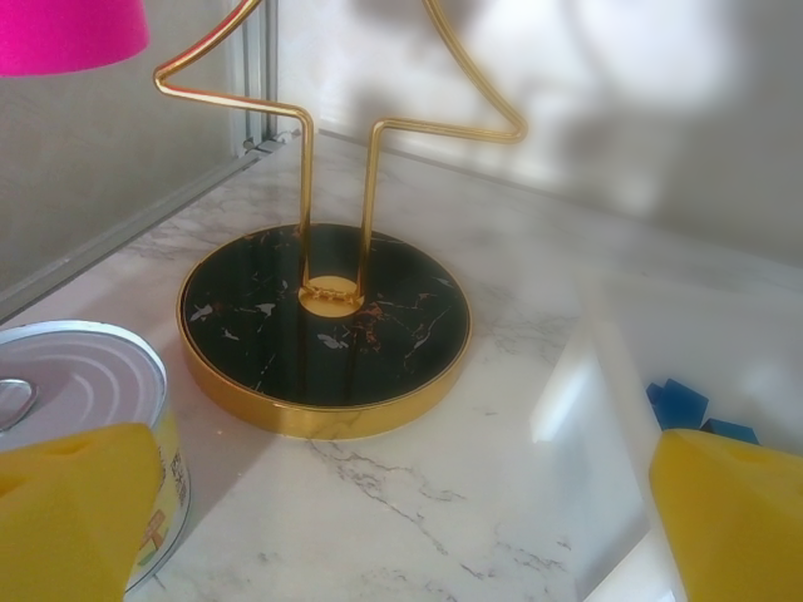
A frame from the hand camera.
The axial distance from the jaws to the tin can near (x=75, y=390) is 1.8 inches.
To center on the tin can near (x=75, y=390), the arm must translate left.
